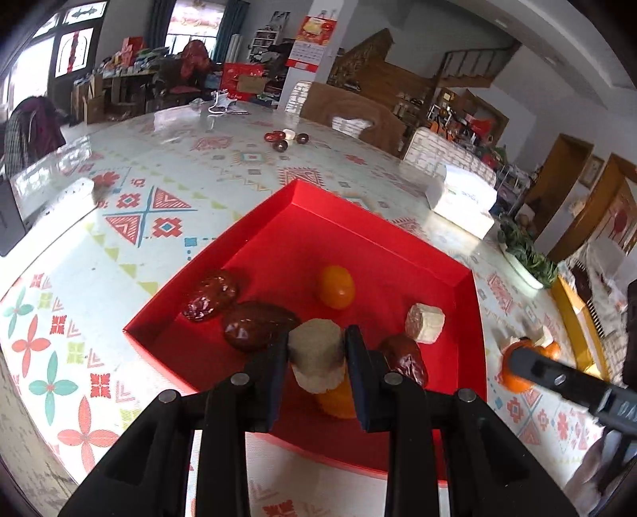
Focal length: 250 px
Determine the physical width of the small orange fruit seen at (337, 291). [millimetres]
approximately 28 mm
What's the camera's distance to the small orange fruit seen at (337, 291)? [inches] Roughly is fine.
approximately 7 in
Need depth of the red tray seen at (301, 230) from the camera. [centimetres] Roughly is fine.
approximately 26 cm
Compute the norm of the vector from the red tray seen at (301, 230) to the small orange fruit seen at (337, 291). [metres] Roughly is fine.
approximately 0.10 m
